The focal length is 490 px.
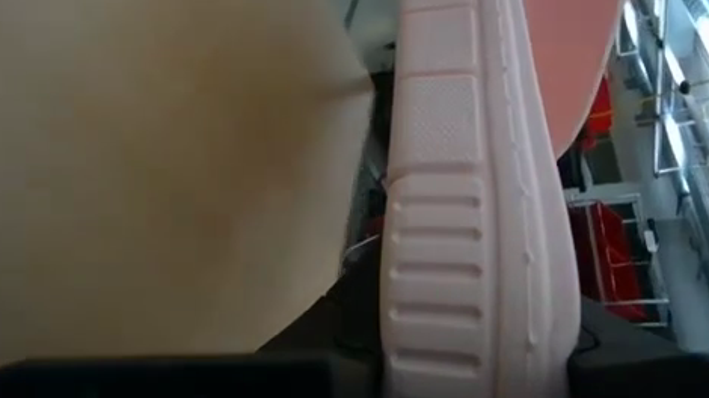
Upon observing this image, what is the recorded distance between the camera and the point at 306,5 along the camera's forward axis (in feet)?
0.60

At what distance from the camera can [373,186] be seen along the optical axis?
2.92 metres

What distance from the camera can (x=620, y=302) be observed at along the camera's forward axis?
4241 mm

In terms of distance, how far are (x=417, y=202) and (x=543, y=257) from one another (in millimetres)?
18

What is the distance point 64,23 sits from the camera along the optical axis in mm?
95

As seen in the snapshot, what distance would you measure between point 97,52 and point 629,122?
5376mm

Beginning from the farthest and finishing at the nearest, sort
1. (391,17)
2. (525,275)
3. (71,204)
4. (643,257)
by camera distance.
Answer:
(643,257) → (391,17) → (71,204) → (525,275)

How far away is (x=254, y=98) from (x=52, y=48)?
0.06 meters

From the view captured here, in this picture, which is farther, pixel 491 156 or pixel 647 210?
pixel 647 210

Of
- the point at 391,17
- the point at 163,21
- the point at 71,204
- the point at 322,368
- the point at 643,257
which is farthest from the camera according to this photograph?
the point at 643,257

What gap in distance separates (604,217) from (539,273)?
5.24m

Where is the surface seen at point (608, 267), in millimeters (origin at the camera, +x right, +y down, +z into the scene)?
(2382, 643, 4424)

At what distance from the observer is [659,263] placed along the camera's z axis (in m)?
4.35

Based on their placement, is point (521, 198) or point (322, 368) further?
point (521, 198)

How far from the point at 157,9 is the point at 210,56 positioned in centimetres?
1.8

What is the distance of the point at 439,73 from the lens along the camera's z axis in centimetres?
7.7

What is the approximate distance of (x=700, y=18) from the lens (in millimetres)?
4221

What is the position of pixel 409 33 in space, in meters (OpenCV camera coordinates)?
(0.010, -0.029, 0.083)

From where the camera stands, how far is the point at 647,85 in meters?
4.56

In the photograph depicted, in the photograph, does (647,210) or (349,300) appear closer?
(349,300)

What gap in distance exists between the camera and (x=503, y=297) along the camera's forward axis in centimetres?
6.1

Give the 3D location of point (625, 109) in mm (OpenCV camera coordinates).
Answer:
(2719, -900, 4657)

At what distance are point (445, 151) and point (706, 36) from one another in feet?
17.66
